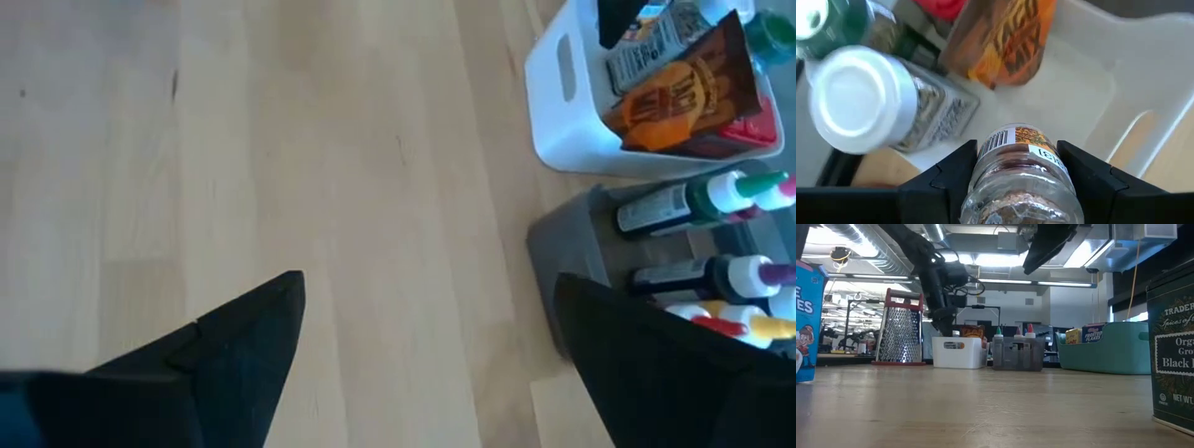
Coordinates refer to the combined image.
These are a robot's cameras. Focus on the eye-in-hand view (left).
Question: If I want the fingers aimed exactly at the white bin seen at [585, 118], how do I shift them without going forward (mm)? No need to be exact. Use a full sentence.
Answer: The in-plane displacement between the gripper axis and the white bin seen at [585, 118] amounts to 128 mm to the right and 22 mm up.

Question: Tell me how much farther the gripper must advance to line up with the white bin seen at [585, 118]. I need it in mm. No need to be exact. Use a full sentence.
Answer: The fingertips would draw even with the white bin seen at [585, 118] after a forward move of 207 mm.

